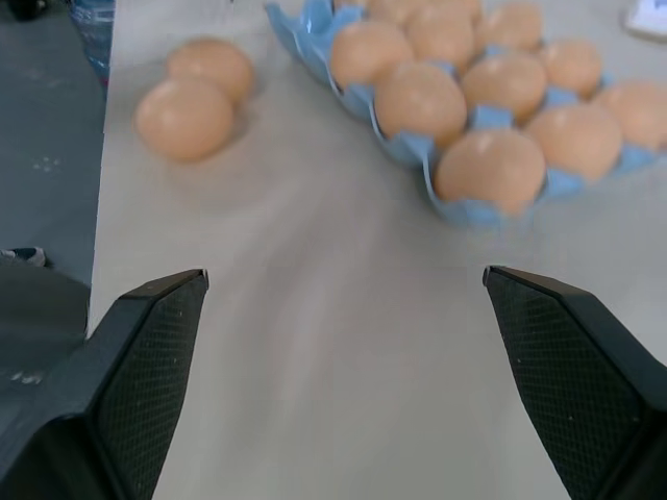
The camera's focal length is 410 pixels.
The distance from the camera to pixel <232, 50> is 23.1 centimetres.
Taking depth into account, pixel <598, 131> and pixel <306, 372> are 16.6 centimetres apart.
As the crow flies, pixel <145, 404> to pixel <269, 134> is 19.8 centimetres.
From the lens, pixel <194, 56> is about 22.1 centimetres away.
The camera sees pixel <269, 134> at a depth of 24.1 centimetres.
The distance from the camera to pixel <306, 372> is 15.3 centimetres.
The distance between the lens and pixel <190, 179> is 21.8 centimetres.
